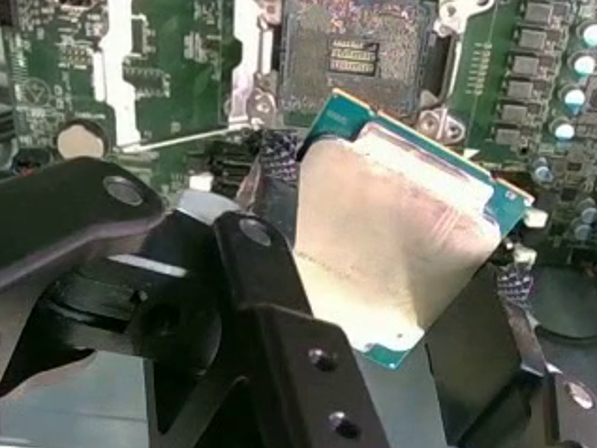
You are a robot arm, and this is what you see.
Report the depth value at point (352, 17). Around 29.8 cm
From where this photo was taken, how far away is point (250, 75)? Around 30.9 cm
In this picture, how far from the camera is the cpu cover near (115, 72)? Around 26.8 cm
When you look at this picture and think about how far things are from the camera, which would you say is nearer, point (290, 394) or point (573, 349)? Point (290, 394)
